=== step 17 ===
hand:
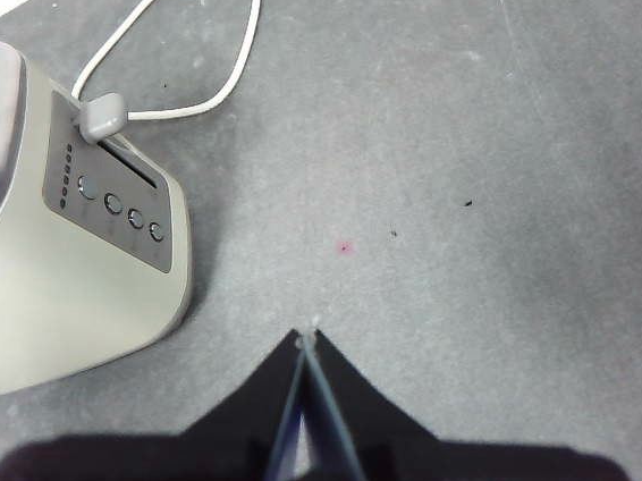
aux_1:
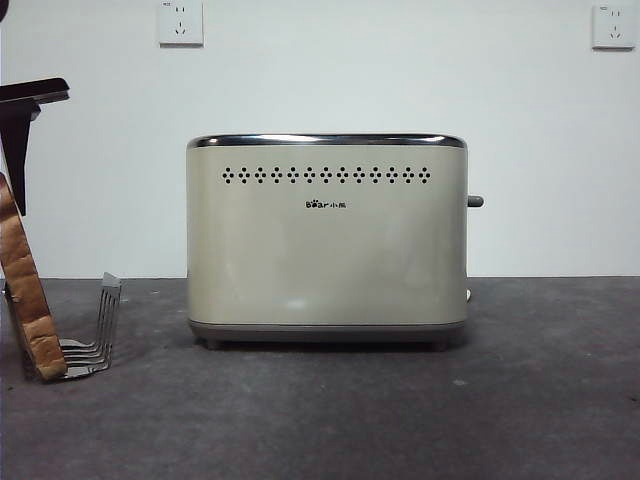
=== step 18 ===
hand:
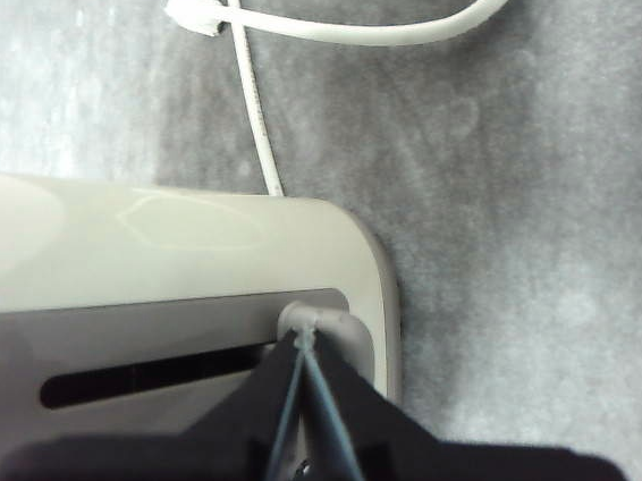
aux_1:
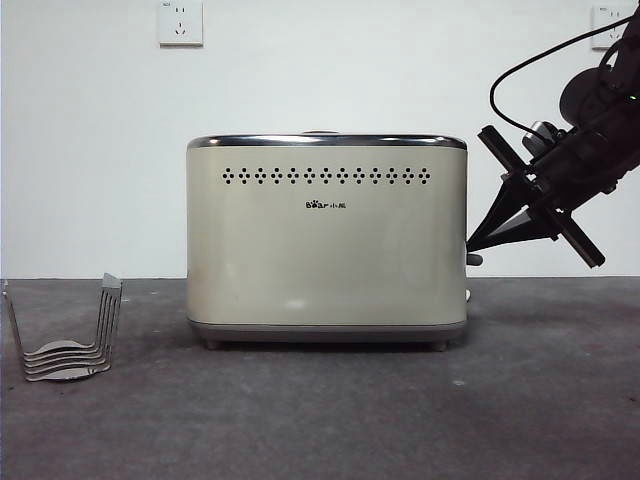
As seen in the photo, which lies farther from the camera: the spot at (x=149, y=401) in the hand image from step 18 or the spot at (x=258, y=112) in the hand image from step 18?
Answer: The spot at (x=258, y=112) in the hand image from step 18
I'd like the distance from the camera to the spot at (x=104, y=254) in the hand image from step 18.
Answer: About 12.1 centimetres
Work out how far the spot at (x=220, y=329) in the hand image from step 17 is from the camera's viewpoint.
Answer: About 37.0 centimetres
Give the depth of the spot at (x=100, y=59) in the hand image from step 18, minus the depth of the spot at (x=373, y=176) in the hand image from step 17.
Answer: 7.7 centimetres
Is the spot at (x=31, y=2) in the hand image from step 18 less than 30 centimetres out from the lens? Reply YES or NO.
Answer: NO
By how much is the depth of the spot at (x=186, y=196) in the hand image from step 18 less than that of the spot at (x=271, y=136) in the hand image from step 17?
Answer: 27.3 centimetres
